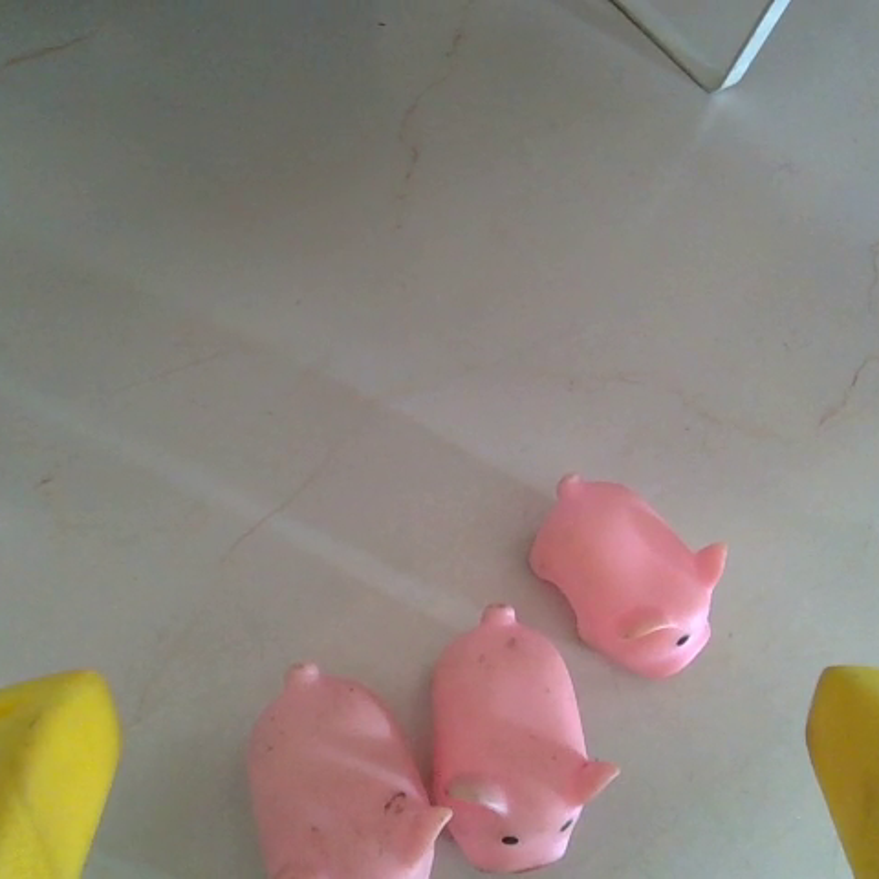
**Question:** Is the pink pig at [515, 777] left or right of the gripper, and by how much?
**Answer:** Right 10 mm.

**Question:** How much farther forward along the gripper's pointing direction is the pink pig at [515, 777] than the fingertips?
**Answer:** 22 mm.

**Question:** The pink pig at [515, 777]: how far above or below the gripper axis, as the wrist camera sees it?
**Answer:** Down 41 mm.

